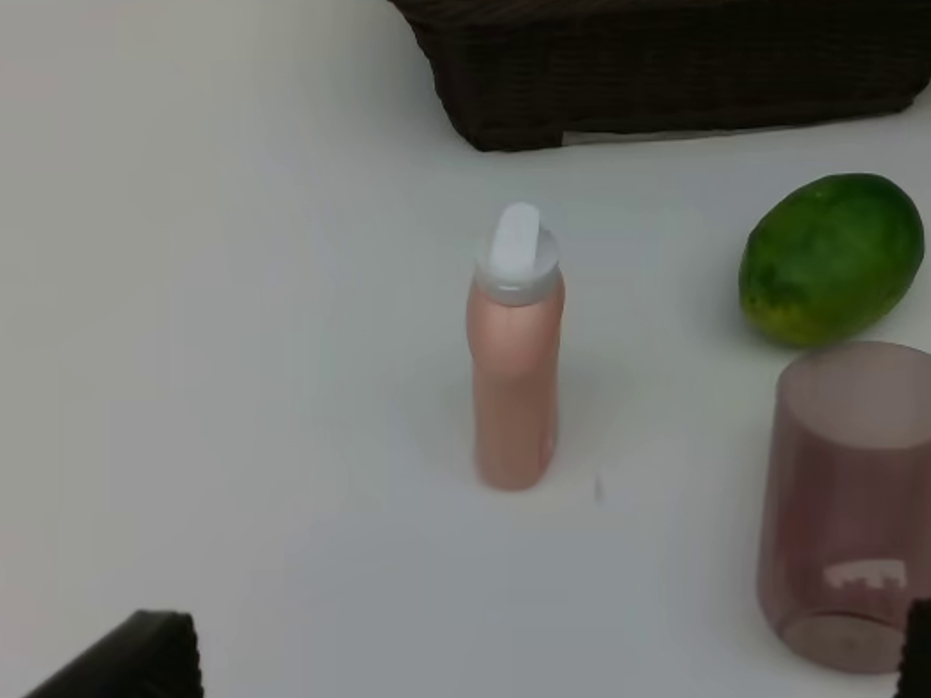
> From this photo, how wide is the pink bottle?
1.2 inches
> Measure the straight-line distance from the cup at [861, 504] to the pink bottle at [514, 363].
4.6 inches
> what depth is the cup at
13.2 inches
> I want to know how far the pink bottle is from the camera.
13.7 inches
